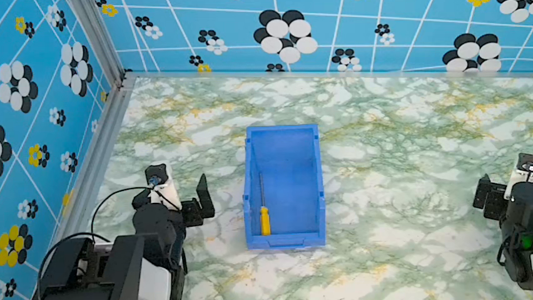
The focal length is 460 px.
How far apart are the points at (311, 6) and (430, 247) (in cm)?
61.0
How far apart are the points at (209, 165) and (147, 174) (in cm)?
26.4
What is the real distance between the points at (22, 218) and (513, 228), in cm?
89.2
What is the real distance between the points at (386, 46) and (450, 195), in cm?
42.1
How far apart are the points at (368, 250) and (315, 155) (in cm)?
21.7
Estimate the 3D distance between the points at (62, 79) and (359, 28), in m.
0.702
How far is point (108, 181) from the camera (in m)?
1.027
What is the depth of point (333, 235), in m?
0.942
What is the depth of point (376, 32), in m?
1.173
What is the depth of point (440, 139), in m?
1.095
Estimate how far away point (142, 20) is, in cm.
113.7
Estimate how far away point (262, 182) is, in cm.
101.5
